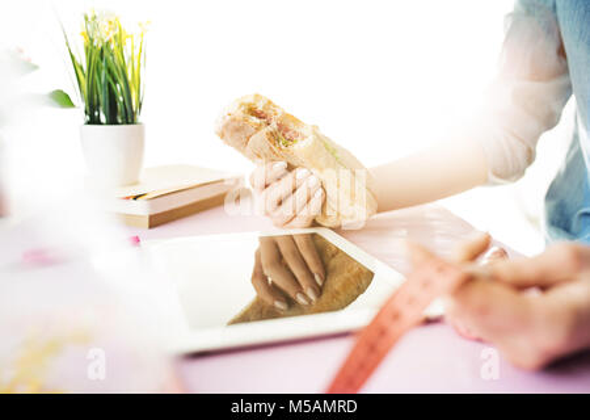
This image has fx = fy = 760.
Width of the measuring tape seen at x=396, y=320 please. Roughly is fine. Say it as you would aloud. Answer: two centimetres
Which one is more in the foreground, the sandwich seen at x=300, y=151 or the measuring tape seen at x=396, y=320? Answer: the measuring tape
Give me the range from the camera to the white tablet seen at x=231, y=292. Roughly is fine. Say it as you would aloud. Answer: sixty-four centimetres
